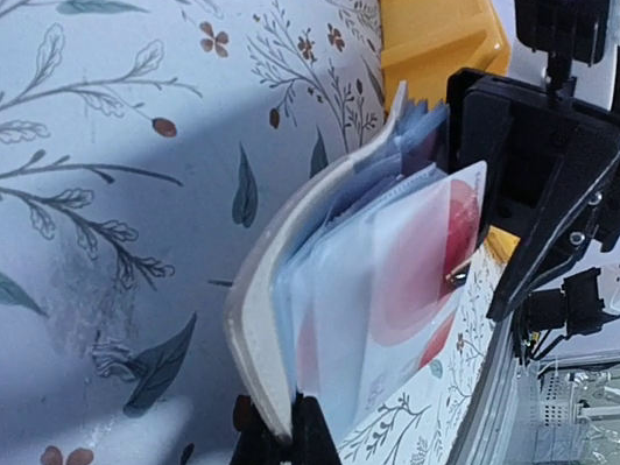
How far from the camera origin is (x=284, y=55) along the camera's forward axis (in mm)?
152

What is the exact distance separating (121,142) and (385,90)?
0.180m

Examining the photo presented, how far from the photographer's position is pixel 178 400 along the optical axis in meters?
0.092

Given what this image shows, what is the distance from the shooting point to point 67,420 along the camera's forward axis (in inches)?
2.66

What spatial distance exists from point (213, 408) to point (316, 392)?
0.097 ft

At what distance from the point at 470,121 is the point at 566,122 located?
1.60 inches

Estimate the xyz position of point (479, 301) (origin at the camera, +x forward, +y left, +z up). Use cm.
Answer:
(34.2, -15.7, -6.4)

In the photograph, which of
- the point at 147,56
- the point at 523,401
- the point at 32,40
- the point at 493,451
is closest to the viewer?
the point at 32,40

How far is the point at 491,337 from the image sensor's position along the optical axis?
36.7 cm

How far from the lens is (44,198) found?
0.236 feet

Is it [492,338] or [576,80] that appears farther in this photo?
[492,338]

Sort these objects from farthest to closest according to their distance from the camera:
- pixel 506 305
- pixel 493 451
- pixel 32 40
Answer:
1. pixel 493 451
2. pixel 506 305
3. pixel 32 40

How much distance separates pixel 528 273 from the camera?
12.0cm

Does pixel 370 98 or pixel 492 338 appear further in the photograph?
pixel 492 338

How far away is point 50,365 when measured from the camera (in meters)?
0.067

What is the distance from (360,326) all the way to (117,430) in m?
0.065

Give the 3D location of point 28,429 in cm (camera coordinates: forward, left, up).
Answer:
(6.0, 5.6, -4.2)

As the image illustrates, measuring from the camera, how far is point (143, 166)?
94 mm

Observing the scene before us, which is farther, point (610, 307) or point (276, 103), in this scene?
point (610, 307)

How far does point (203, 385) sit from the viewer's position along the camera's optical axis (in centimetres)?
9.9

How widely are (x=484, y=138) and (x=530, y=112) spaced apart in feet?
0.075

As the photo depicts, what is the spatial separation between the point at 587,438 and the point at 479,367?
0.663 meters

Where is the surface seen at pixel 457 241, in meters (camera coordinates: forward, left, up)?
(0.117, -0.045, -0.003)
